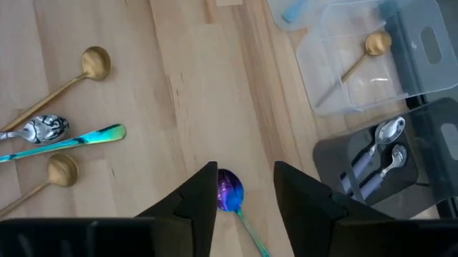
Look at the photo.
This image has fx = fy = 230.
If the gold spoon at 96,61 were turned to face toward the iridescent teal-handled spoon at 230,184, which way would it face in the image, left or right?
right

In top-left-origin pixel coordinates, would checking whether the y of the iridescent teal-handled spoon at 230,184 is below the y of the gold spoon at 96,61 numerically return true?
no

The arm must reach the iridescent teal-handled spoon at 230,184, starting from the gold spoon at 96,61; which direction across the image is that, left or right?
right

